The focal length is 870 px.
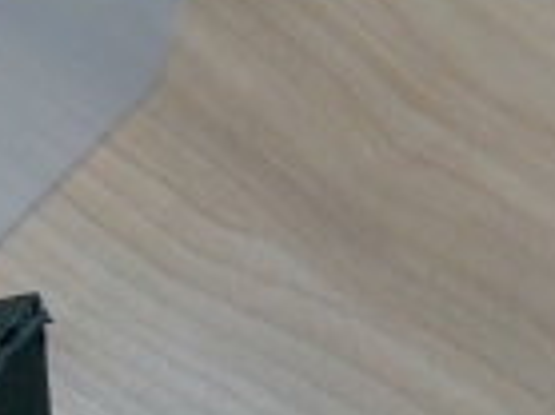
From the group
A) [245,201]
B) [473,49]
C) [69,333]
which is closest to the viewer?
[69,333]

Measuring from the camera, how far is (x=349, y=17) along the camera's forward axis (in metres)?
0.255

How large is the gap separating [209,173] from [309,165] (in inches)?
1.05

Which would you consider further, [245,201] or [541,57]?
[541,57]

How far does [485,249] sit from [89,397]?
4.28 inches

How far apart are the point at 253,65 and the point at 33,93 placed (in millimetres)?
58

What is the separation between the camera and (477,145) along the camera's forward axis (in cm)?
24.4

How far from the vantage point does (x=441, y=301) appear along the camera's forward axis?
0.219m

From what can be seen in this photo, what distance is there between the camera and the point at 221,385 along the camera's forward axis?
19.5 cm

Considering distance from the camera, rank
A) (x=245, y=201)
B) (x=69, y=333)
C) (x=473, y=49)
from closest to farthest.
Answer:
(x=69, y=333) < (x=245, y=201) < (x=473, y=49)

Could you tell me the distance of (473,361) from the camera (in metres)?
0.213

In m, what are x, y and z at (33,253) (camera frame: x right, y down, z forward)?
(-0.056, 0.011, 0.200)

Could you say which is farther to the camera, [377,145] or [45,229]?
[377,145]

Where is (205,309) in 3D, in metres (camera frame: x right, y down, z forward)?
(-0.017, 0.024, 0.203)

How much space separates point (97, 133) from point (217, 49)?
4.3cm

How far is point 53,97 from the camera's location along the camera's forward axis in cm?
22.1

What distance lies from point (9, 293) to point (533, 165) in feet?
0.474

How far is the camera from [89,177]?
213 millimetres

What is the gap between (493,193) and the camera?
0.237 metres

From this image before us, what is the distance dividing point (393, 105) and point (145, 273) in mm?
86

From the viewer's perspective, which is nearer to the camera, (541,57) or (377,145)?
(377,145)

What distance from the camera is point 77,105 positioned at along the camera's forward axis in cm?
22.1

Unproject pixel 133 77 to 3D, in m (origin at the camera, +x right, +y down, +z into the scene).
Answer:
(-0.037, -0.033, 0.229)
